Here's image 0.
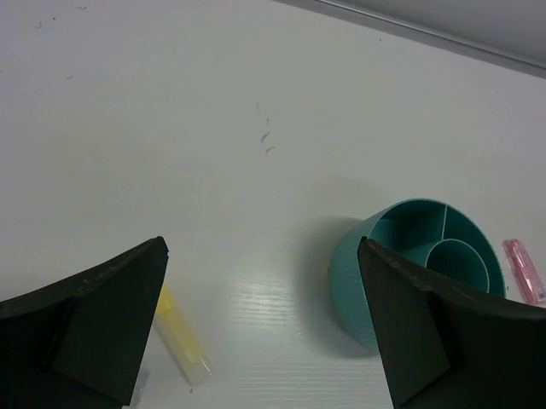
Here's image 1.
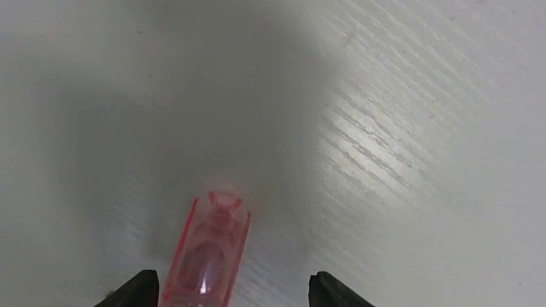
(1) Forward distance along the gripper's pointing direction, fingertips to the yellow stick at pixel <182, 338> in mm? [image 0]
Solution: Depth-wise, along the approach, the yellow stick at pixel <182, 338> lies in front of the fingers by 23 millimetres.
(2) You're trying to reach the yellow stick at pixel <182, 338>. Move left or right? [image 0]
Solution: The yellow stick at pixel <182, 338> lies to the gripper's left.
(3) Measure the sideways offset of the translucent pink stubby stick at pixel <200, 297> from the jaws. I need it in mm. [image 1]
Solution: The side offset from the fingertips to the translucent pink stubby stick at pixel <200, 297> works out to 12 millimetres to the left.
